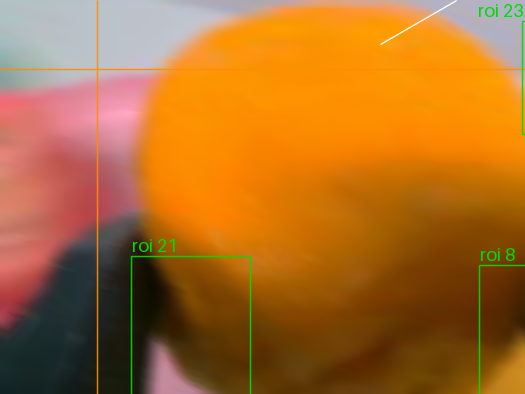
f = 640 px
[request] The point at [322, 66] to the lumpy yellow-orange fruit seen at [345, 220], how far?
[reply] 2.1 centimeters or so.
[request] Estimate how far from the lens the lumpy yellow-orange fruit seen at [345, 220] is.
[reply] Close to 7.2 centimeters.
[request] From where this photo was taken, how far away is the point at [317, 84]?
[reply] Somewhere near 7.9 centimeters.
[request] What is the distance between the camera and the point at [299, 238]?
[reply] The depth is 7.3 centimeters.
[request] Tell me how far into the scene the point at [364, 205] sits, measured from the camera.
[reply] Somewhere near 7.3 centimeters.
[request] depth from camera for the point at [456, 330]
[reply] That's 8.0 centimeters.
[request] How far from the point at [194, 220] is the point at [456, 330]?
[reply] Close to 3.5 centimeters.
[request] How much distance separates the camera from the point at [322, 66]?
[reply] It's about 8.0 centimeters away.
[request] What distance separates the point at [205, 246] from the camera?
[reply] I'd say 7.4 centimeters.
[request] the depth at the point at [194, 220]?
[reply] That's 7.5 centimeters.
